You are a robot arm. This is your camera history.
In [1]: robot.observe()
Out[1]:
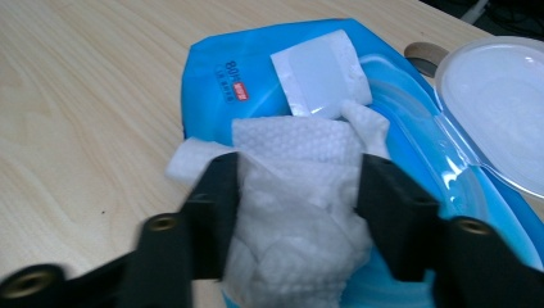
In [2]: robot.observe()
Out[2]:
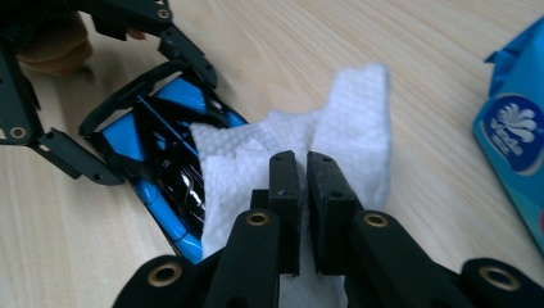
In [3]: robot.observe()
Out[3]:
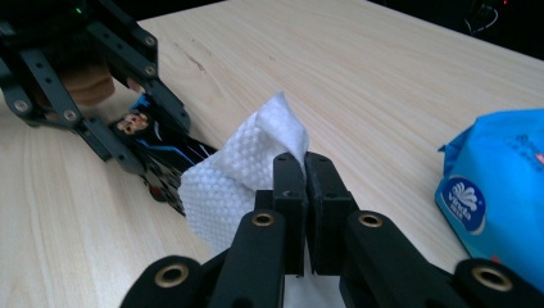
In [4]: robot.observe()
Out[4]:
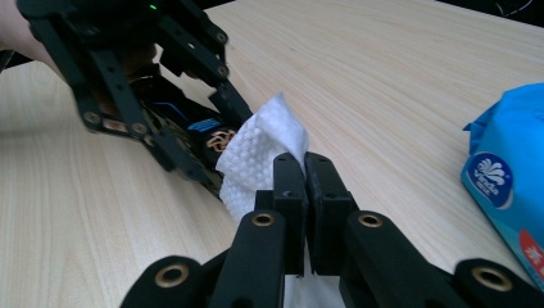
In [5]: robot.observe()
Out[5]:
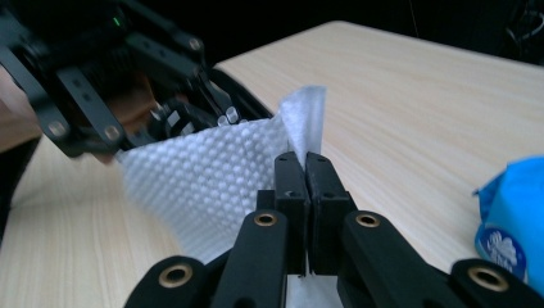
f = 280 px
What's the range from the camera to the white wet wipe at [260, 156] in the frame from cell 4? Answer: Roughly 4.8 in
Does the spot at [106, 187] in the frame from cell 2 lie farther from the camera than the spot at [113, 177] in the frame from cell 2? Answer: Yes
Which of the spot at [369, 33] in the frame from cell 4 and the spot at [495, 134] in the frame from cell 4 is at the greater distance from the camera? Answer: The spot at [369, 33] in the frame from cell 4
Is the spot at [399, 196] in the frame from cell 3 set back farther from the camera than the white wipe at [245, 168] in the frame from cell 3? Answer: Yes
